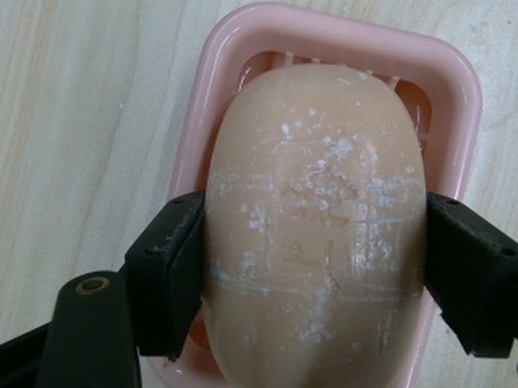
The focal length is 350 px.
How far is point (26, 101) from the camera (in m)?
0.136
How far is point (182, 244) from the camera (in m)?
0.074
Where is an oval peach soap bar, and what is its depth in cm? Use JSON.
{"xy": [316, 189], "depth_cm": 7.6}
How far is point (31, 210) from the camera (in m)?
0.138
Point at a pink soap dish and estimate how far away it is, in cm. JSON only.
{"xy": [271, 36], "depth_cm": 10.7}
